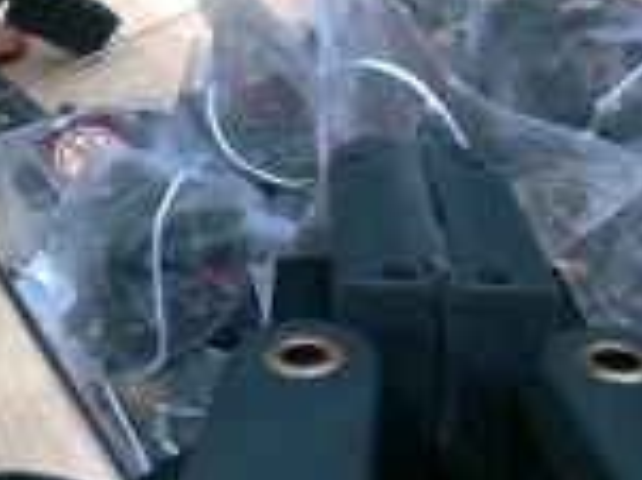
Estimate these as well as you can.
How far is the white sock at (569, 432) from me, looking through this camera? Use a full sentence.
I can't tell, because I don't see any white sock.
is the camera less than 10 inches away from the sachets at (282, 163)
yes
